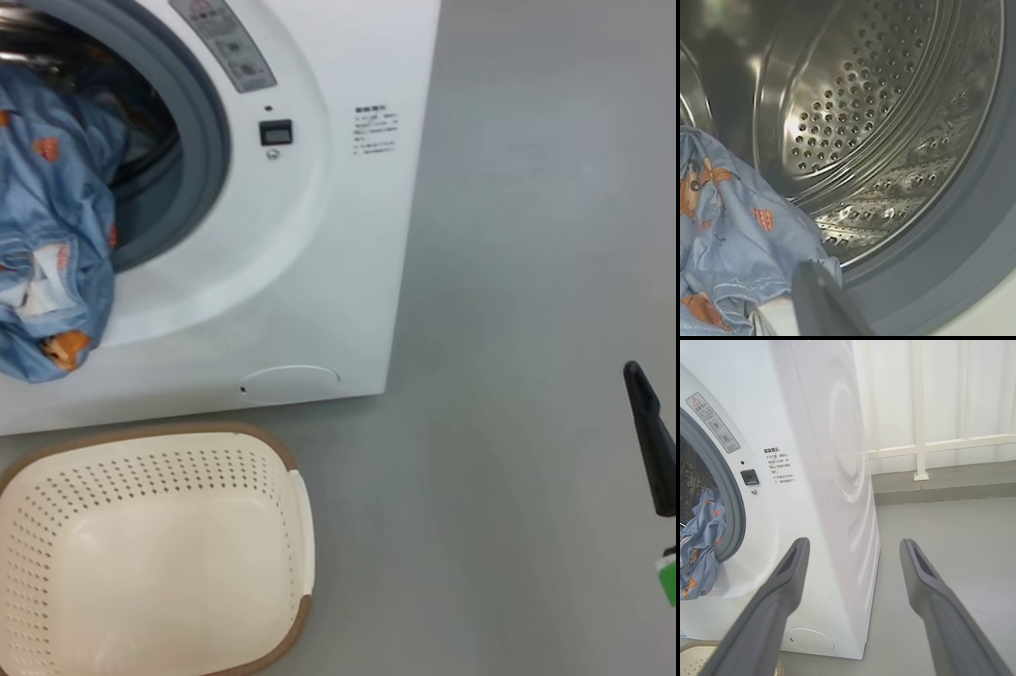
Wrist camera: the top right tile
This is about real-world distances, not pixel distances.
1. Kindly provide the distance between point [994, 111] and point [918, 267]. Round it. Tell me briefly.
approx 10 cm
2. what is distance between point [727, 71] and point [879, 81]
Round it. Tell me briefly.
Estimated: 18 cm.
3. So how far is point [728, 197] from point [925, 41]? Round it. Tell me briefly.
Approximately 38 cm.
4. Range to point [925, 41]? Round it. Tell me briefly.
Estimated at 65 cm.
